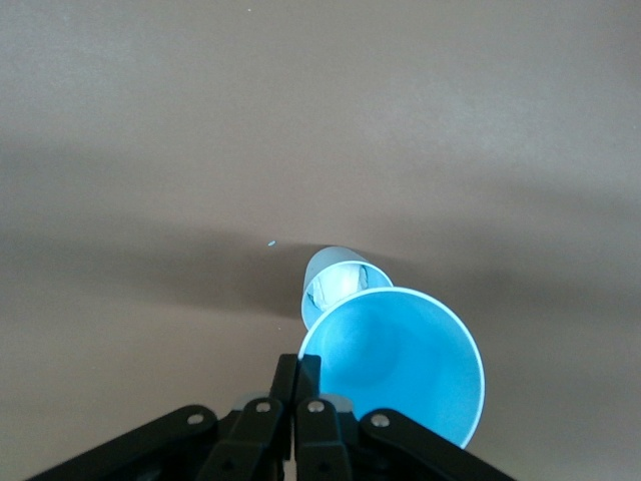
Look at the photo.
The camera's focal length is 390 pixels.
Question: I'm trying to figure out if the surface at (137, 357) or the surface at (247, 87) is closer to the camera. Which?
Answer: the surface at (247, 87)

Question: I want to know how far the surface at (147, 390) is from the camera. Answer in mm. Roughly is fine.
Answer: roughly 394 millimeters

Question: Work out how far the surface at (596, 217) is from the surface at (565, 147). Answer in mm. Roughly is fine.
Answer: roughly 86 millimeters

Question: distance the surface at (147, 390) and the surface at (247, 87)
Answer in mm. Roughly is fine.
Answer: roughly 312 millimeters

